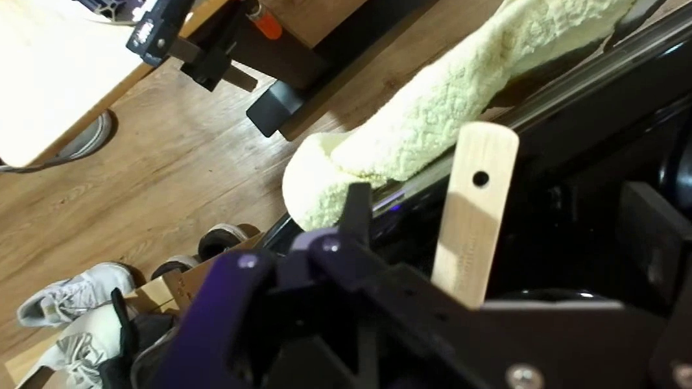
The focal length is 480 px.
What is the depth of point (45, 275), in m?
1.281
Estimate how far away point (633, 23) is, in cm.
31.3
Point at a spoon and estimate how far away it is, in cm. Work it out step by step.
Location: (475, 220)
Endpoints: (443, 207), (502, 220)
Size in the image = √((502 - 443)² + (220 - 207)²) = 60 px
True size ≈ 2.1 cm
Distance from the camera = focal length · true size / size in the image = 480 · 2.1 / 60 = 16.8 cm
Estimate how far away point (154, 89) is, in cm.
125.5
